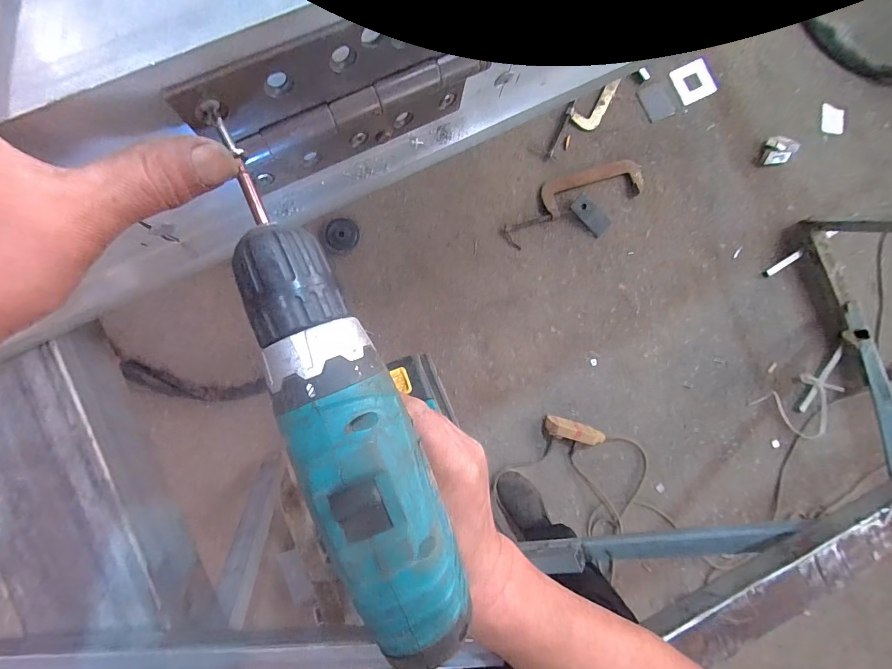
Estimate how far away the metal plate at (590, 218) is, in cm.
115.7
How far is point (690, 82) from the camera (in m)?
1.231
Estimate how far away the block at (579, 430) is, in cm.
110.5
